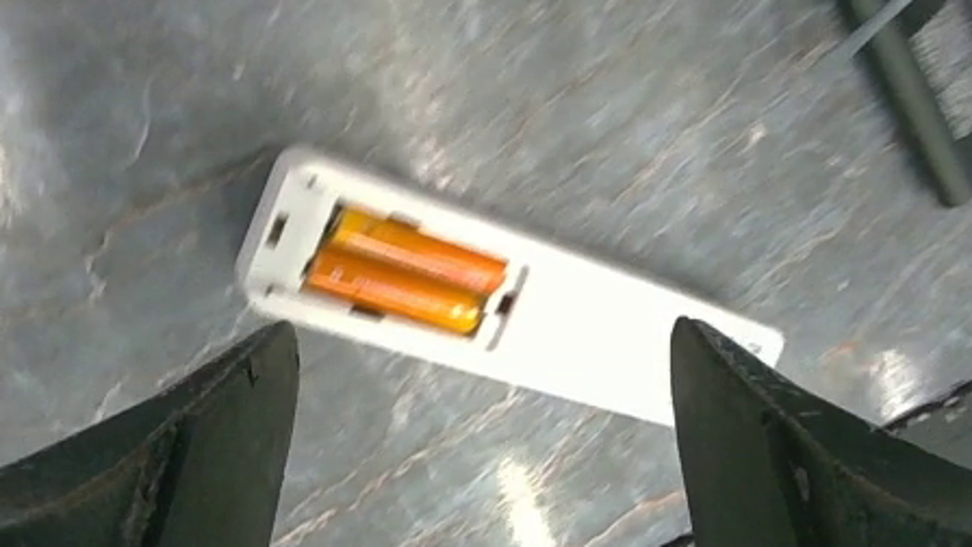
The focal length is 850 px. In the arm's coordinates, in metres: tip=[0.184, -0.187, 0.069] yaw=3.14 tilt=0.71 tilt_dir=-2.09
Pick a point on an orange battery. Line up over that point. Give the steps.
Orange battery: pixel (361, 233)
Going straight down, the gripper lands at: (401, 272)
Error right in the picture ≈ -0.009 m
Error up in the picture ≈ 0.010 m
Picture right, in the arm's axes = (cos(yaw), sin(yaw)) = (cos(3.14), sin(3.14)) = (-1.000, 0.002)
Picture up, in the arm's axes = (-sin(yaw), cos(yaw)) = (-0.002, -1.000)
Move = error right × picture right + error up × picture up = -0.009 × (-1.000, 0.002) + 0.010 × (-0.002, -1.000) = (0.009, -0.010) m
New position = tip + move = (0.184, -0.187) + (0.009, -0.010) = (0.193, -0.197) m
Distance to move = √(0.009² + (-0.010)²) = 0.013 m
Lined up already (within 0.02 m)? 0.013 < 0.02, so yes
